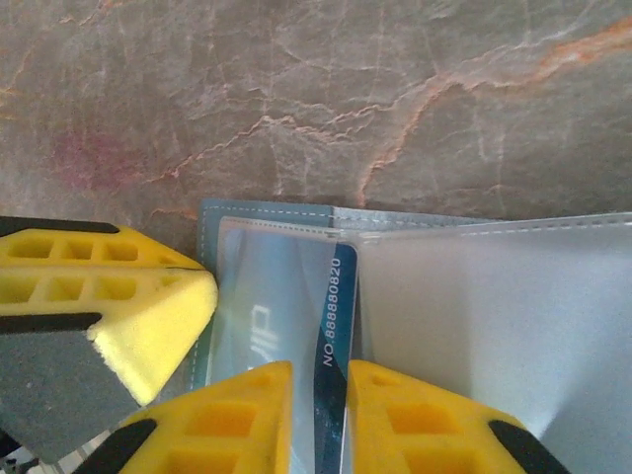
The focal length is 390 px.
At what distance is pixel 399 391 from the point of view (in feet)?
0.24

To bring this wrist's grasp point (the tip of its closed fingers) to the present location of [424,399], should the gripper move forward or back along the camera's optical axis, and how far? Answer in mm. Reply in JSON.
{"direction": "back", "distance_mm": 22}

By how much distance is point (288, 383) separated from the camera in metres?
0.08

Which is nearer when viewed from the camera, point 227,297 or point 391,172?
point 391,172

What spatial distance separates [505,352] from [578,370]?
13mm

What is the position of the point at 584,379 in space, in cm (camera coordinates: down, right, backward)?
(2.7, 4.9, -7.1)

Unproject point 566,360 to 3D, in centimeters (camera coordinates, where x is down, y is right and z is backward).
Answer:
(2.4, 4.6, -7.2)

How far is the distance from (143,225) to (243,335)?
0.237ft

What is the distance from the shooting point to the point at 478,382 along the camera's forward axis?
8.2 centimetres

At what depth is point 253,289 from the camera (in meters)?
0.12

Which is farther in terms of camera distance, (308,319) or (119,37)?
(119,37)

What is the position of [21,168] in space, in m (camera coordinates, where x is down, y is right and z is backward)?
(-0.042, -0.191, -0.245)

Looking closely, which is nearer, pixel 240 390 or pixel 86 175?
pixel 240 390

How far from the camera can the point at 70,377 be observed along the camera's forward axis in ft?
0.32

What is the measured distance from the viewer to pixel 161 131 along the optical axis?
0.500 ft

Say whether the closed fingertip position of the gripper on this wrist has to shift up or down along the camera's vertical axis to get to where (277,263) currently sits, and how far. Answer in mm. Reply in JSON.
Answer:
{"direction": "up", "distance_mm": 27}

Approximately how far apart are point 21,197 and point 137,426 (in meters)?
0.25

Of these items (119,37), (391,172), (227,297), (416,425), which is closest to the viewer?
(416,425)

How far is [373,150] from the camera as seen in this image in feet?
0.32

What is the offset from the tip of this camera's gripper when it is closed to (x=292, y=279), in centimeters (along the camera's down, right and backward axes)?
(-2.2, -0.8, -1.6)

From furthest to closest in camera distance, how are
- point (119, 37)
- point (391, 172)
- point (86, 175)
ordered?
1. point (86, 175)
2. point (119, 37)
3. point (391, 172)

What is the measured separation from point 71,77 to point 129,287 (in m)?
0.15

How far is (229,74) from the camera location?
0.13 m

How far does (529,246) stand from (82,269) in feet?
0.38

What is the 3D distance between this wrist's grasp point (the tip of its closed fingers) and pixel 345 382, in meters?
0.008

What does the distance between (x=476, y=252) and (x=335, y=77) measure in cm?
5.9

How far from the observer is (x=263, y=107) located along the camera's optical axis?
120 millimetres
